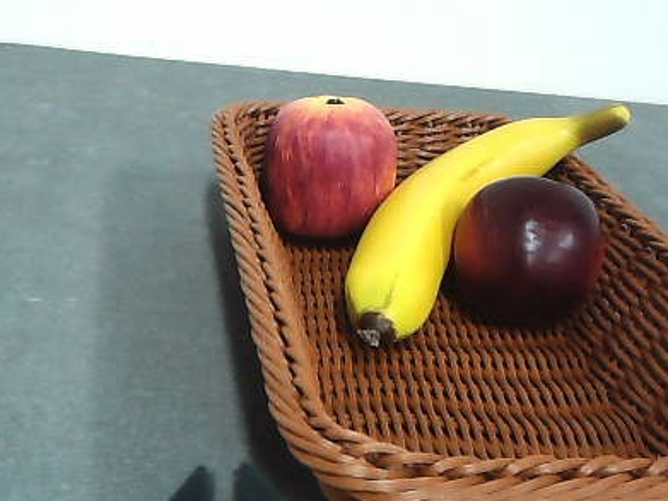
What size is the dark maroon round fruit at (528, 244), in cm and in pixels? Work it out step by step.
Physical span ≈ 6.6 cm
Endpoints: (528, 176), (528, 324)
Apparent span = 324 - 176 = 148 px
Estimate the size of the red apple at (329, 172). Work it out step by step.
Physical span ≈ 7.2 cm
Endpoints: (325, 238), (334, 97)
Apparent span = sqrt((334 - 325)^2 + (238 - 97)^2) = 141 px
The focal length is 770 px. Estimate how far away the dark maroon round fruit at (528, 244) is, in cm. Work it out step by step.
Distance from the camera = focal length * physical span / apparent span = 770 * 6.6 / 148 = 34.3 cm
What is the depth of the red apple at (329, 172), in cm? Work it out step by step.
Distance from the camera = focal length * physical span / apparent span = 770 * 7.2 / 141 = 39.3 cm
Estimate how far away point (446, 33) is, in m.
0.698
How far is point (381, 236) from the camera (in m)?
0.348
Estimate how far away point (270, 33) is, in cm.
69.3
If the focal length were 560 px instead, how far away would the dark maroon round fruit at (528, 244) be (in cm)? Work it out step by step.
Distance from the camera = focal length * physical span / apparent span = 560 * 6.6 / 148 = 25.0 cm
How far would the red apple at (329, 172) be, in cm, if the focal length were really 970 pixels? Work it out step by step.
Distance from the camera = focal length * physical span / apparent span = 970 * 7.2 / 141 = 49.5 cm
